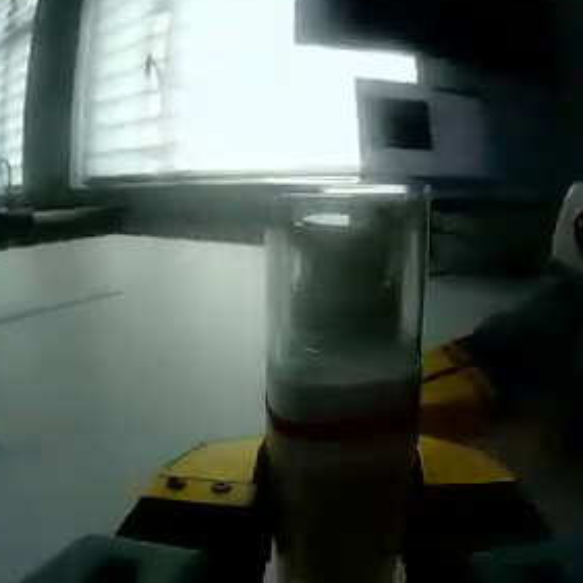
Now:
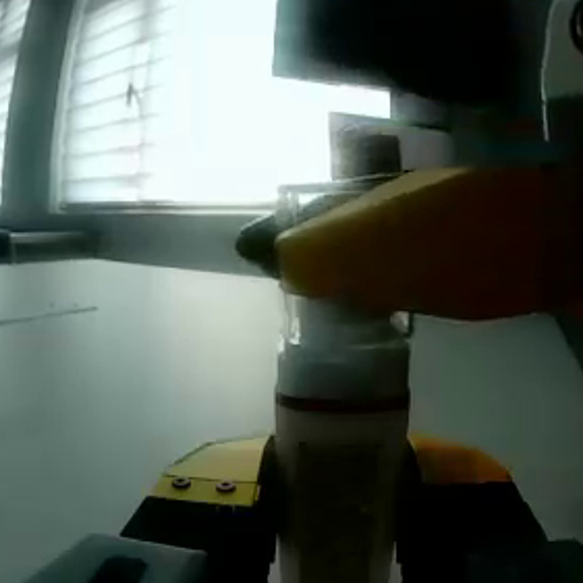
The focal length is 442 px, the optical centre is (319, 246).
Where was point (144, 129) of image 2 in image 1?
[165, 100]
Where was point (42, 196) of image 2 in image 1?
[64, 171]
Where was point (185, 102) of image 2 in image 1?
[206, 71]
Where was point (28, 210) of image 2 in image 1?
[50, 187]
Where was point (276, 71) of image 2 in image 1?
[299, 38]
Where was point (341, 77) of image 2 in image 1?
[366, 42]
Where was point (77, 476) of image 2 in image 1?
[106, 493]
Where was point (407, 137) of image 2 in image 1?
[437, 104]
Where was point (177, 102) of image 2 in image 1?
[198, 72]
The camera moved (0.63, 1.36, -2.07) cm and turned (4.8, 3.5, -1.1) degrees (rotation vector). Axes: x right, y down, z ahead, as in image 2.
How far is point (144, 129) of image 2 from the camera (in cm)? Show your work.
Same point in image 1: (165, 100)
Lens distortion: too large to triangulate
Depth by eye ≈ 169.9 cm
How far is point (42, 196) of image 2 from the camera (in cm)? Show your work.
Same point in image 1: (64, 171)
Lens distortion: too large to triangulate
Depth by eye ≈ 198.1 cm
